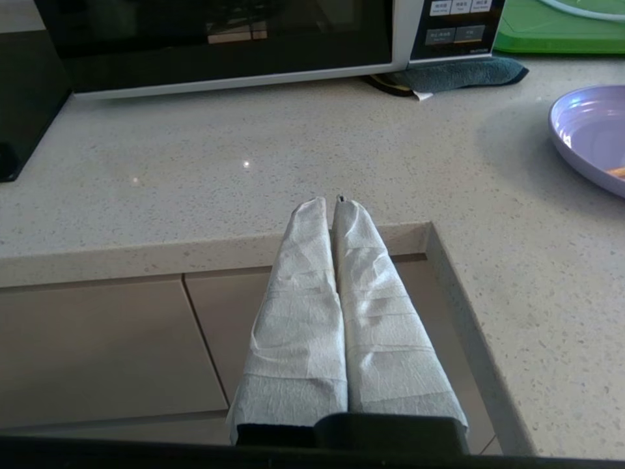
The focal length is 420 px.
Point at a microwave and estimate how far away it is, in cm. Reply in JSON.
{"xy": [142, 47], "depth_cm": 44.0}
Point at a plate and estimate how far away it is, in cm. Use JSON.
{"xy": [601, 116], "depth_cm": 42.0}
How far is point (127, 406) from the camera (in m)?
0.512
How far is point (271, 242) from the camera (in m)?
0.339
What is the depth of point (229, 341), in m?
0.430
